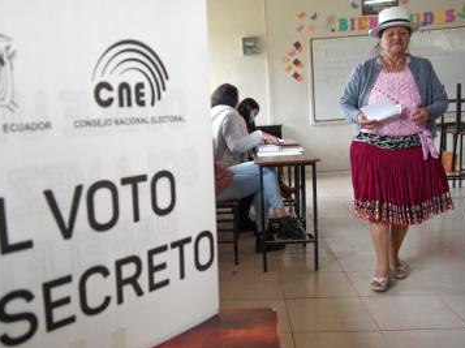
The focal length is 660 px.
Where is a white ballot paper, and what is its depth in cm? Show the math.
Location: (382, 110)
Edges: (361, 111), (401, 107)
Size in the image = √((401 - 361)² + (111 - 107)²) = 40 px
True size ≈ 21.2 cm
Depth = focal length · true size / size in the image = 660 · 21.2 / 40 = 349.8 cm
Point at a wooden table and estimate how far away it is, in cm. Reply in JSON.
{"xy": [231, 333], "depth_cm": 209.4}
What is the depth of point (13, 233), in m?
1.785
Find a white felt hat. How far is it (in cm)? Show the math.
Location: (394, 20)
Edges: (367, 31), (409, 17)
Size in the image = √((409 - 367)² + (31 - 17)²) = 44 px
True size ≈ 23.3 cm
Depth = focal length · true size / size in the image = 660 · 23.3 / 44 = 349.5 cm
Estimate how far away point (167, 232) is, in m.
1.985
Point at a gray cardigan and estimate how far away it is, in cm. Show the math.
Location: (369, 78)
Edges: (344, 91), (444, 90)
Size in the image = √((444 - 344)² + (91 - 90)²) = 100 px
True size ≈ 54.6 cm
Depth = focal length · true size / size in the image = 660 · 54.6 / 100 = 360.4 cm
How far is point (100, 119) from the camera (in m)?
1.861
